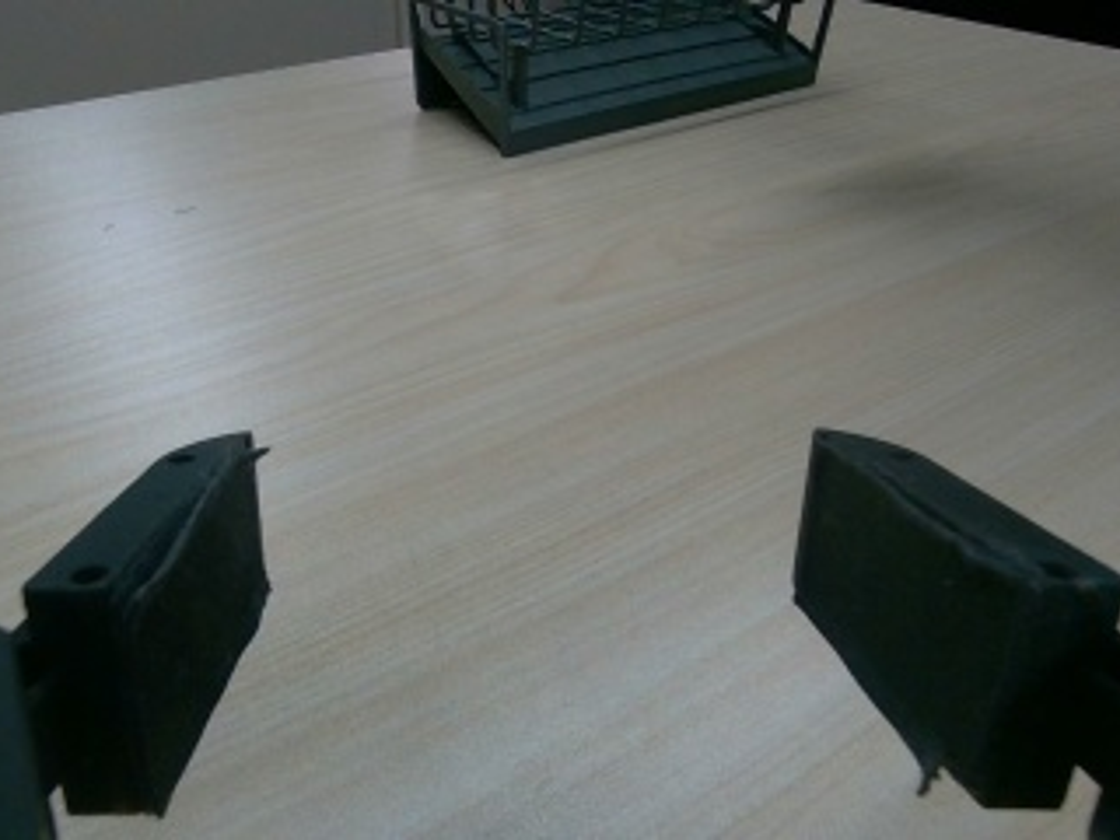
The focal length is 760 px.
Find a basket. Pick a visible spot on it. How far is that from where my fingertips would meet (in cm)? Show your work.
Where the fingertips would meet: at (537, 470), depth ≈ 11.4 cm
Basket: at (617, 61), depth ≈ 45.9 cm
Forward = object depth - fingertip depth = 45.9 - 11.4 = 34.5 cm
Right of the fingertips ≈ 7.8 cm
Down from the fingertips ≈ -22.5 cm
Total distance = sqrt(forward^2 + right^2 + down^2) = sqrt(34.5^2 + 7.8^2 + (-22.5)^2) = 41.9 cm
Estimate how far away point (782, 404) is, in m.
0.244
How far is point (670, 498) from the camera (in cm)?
21.1
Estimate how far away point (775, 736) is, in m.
0.156
